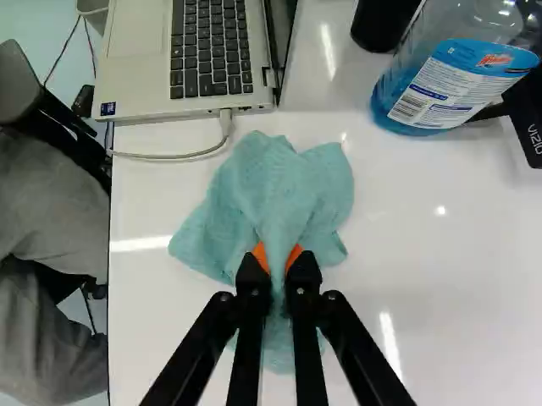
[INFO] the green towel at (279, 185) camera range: 158 millimeters
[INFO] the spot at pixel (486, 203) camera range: 234 millimeters
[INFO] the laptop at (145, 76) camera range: 249 millimeters
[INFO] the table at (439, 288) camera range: 213 millimeters
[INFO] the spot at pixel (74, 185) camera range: 425 millimeters
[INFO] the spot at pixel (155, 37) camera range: 260 millimeters
